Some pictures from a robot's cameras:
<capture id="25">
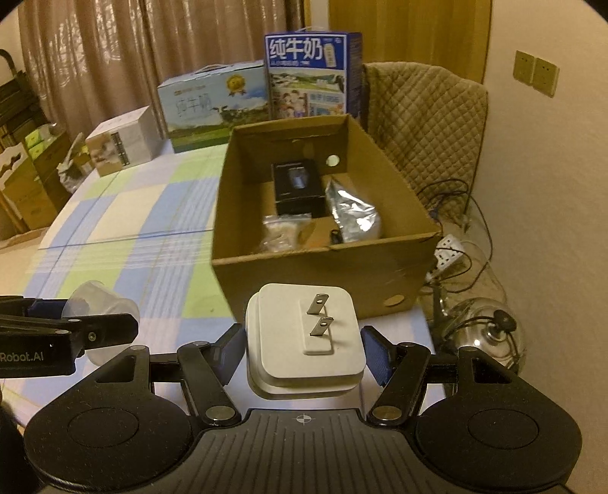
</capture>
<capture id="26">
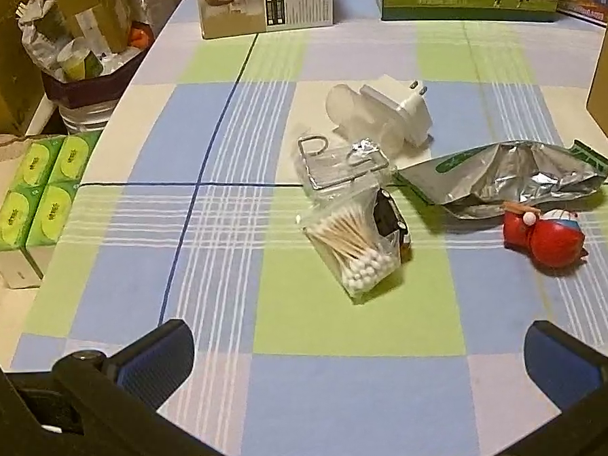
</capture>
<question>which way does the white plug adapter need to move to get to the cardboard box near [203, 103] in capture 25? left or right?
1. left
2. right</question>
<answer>1. left</answer>
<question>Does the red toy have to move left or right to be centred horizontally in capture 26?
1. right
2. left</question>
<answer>2. left</answer>
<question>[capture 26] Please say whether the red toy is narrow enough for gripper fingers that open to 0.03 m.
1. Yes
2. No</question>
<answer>2. No</answer>
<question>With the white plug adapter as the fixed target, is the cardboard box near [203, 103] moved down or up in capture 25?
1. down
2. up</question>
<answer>1. down</answer>
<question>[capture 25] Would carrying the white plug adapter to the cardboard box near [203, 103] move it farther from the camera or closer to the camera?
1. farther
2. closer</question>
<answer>1. farther</answer>
